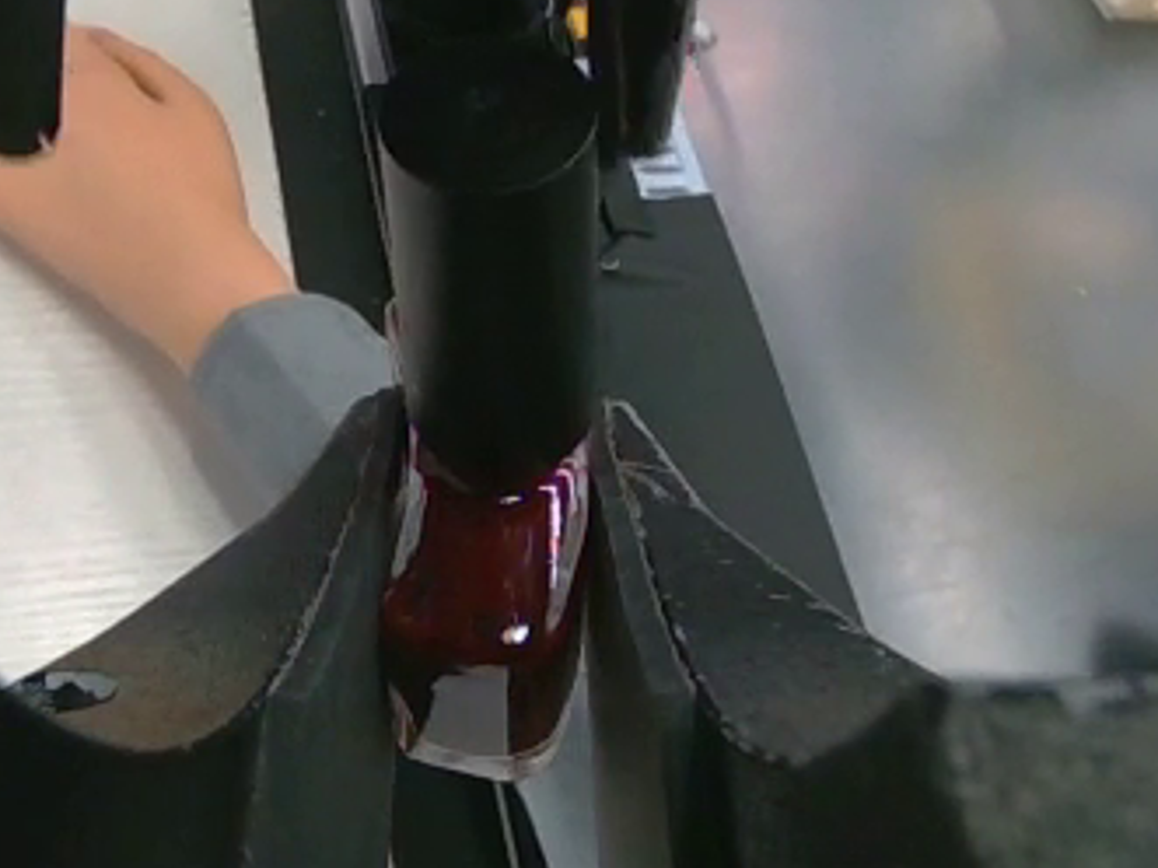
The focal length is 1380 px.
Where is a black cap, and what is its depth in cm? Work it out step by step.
Position in the image: (484, 127)
Endpoints: (393, 267), (592, 267)
Span in the image = 592 − 393 = 199 px
Physical span ≈ 1.4 cm
Distance from the camera = focal length × physical span / span in the image = 1380 × 1.4 / 199 = 9.7 cm
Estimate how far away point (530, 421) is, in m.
0.109
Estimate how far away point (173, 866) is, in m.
0.049
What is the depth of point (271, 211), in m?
0.496
